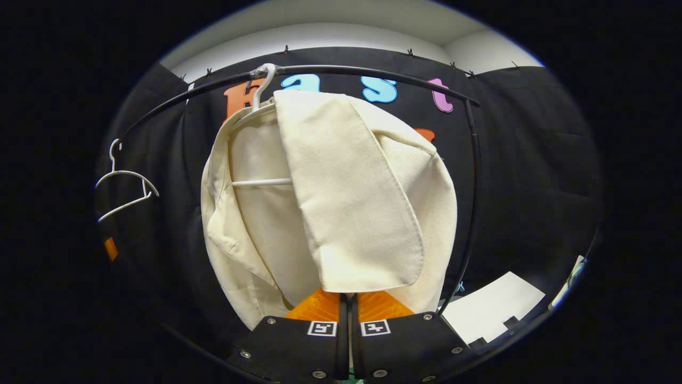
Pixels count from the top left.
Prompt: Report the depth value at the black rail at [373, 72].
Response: Around 7.9 inches.

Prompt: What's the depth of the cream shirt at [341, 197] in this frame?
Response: Around 4.3 inches.

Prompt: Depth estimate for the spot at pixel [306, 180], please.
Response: Around 4.4 inches.

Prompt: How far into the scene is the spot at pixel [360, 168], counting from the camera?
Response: Around 4.3 inches.

